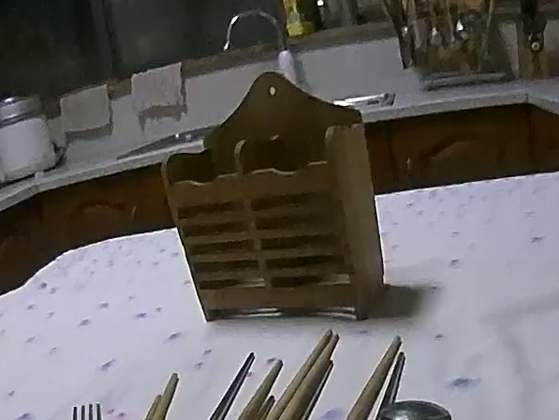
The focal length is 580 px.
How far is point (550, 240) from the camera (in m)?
0.492
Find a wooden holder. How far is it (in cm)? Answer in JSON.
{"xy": [276, 219], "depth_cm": 41.4}
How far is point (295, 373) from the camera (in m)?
0.363
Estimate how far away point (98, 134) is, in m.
2.020
